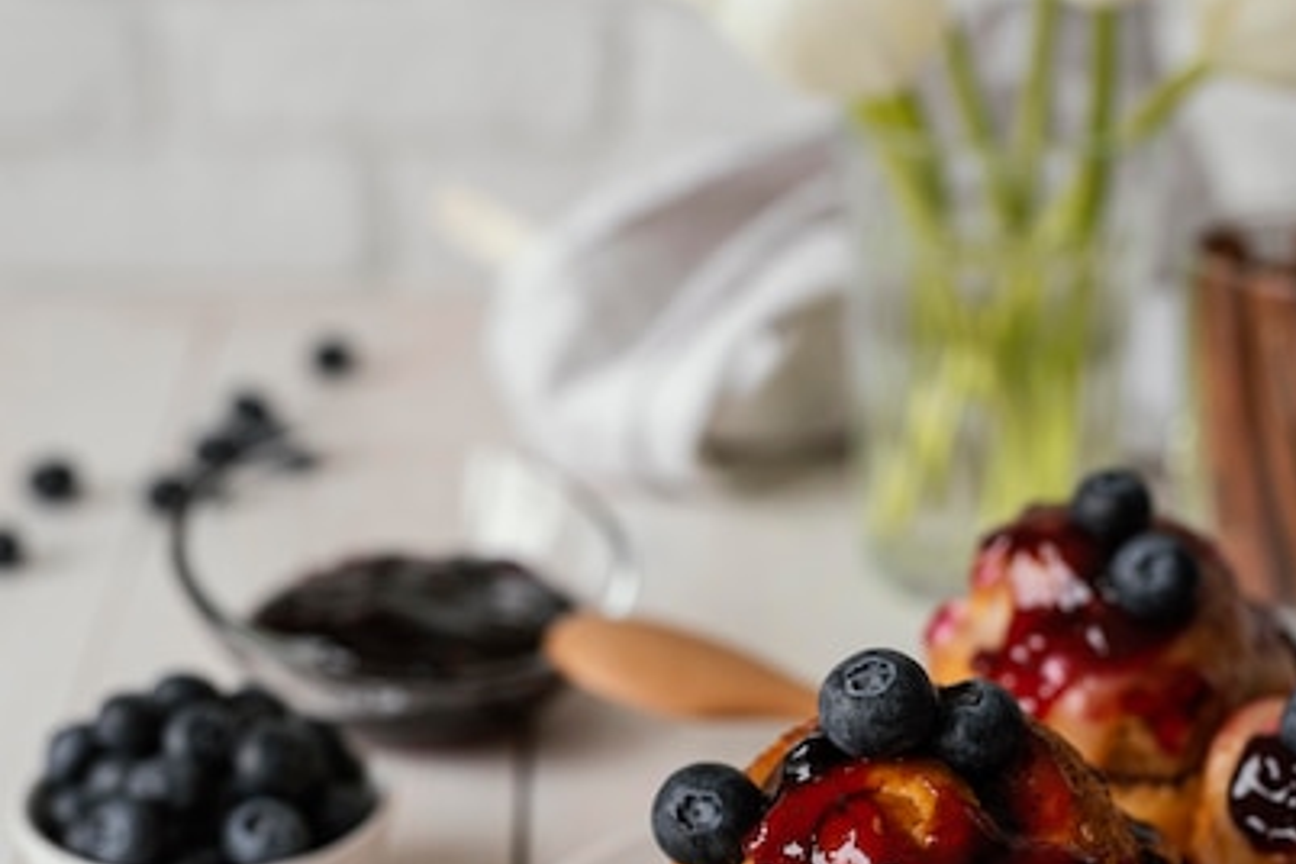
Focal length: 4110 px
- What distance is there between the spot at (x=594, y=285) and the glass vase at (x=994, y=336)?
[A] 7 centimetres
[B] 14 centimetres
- B
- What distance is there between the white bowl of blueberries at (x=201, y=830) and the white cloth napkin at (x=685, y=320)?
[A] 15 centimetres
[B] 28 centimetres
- B
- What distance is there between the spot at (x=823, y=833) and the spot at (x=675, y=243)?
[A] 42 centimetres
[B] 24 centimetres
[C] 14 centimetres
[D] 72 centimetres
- A
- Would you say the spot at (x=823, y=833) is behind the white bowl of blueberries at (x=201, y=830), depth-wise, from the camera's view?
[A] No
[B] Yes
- A
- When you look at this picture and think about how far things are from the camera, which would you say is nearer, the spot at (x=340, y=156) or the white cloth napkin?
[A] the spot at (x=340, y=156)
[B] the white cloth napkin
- B
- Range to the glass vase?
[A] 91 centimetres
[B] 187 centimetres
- A
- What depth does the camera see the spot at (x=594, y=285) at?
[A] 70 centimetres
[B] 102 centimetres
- B
